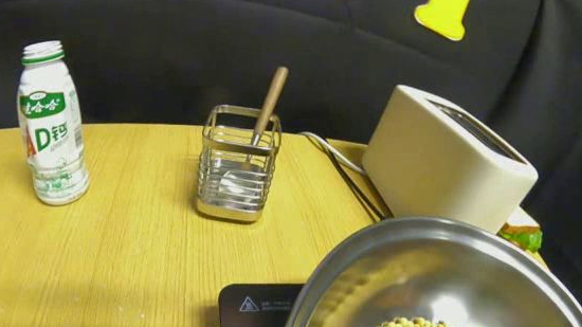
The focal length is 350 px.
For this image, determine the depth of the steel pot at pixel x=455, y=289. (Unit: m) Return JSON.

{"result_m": 0.223}

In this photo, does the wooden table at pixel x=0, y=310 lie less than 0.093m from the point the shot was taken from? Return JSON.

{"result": false}

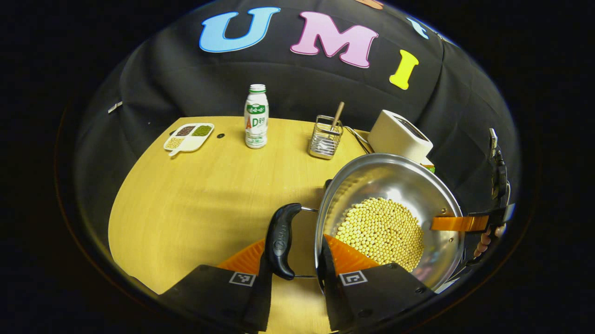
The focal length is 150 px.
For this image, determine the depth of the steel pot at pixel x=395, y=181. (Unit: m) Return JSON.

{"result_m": 0.211}

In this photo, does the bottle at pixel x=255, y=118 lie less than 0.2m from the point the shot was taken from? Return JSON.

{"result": false}

